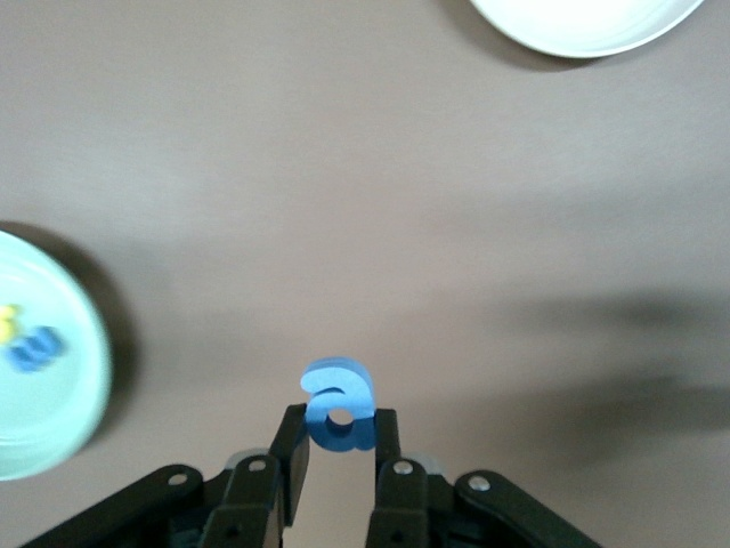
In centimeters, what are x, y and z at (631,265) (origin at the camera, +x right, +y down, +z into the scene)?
(20.6, -1.1, 34.5)

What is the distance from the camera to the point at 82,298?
1.039ft

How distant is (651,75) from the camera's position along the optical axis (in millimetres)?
320

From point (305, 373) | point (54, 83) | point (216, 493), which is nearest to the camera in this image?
point (216, 493)

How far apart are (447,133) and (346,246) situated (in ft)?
0.369

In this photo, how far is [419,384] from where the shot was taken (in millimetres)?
359

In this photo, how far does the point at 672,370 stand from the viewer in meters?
0.361

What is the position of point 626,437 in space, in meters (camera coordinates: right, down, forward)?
(0.218, 0.134, 0.371)

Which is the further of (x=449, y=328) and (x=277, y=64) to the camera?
(x=449, y=328)

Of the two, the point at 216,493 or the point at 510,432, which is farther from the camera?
the point at 510,432

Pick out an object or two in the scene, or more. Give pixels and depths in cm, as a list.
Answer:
- green plate [57,422]: 34.8 cm
- small blue lowercase letter [338,401]: 14.6 cm

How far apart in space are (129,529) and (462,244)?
0.287m

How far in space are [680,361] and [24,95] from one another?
543 millimetres

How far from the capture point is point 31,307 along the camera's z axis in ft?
1.103

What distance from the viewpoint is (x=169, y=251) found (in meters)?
0.336

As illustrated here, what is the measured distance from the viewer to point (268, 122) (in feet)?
1.055

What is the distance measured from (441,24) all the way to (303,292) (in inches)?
8.64

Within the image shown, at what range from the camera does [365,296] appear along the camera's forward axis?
0.345 meters
